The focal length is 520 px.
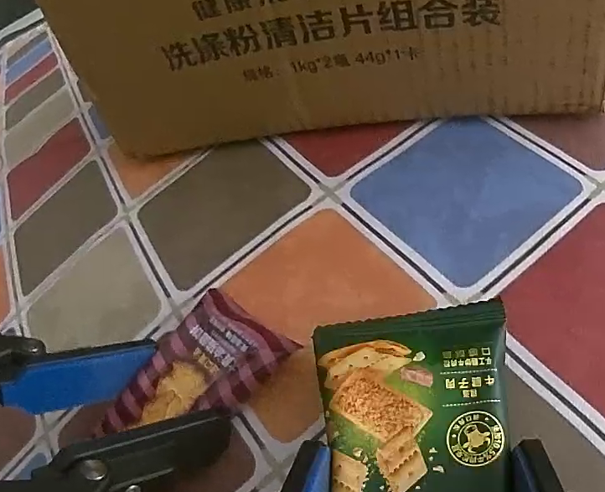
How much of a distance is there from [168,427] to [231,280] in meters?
0.07

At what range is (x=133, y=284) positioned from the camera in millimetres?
212

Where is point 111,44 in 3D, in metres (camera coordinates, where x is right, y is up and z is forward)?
(-0.086, 0.087, 0.202)

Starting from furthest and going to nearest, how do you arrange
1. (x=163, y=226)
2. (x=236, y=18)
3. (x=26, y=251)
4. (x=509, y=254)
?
(x=26, y=251) > (x=163, y=226) > (x=236, y=18) > (x=509, y=254)

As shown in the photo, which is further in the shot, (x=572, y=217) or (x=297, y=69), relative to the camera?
(x=297, y=69)

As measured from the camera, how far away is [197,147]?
0.813ft

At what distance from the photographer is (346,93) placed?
207mm

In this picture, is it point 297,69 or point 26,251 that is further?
point 26,251

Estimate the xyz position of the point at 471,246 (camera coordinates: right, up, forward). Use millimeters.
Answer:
(57, 1, 169)

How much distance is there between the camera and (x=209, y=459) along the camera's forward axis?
0.471ft

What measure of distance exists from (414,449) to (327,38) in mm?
148

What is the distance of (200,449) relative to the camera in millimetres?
140

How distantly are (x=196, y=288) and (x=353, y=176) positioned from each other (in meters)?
0.08

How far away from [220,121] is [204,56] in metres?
0.04

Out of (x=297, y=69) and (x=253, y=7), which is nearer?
(x=253, y=7)

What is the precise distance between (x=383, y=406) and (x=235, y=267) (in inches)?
3.78

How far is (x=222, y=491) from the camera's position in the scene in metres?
0.14

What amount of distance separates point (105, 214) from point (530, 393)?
21.3cm

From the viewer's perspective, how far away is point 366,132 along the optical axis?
0.22 metres

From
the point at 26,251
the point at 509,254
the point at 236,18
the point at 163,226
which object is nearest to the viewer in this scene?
the point at 509,254

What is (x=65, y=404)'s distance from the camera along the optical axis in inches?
5.91

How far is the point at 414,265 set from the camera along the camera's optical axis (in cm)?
17.1

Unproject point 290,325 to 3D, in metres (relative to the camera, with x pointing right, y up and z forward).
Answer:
(-0.004, -0.026, 0.172)
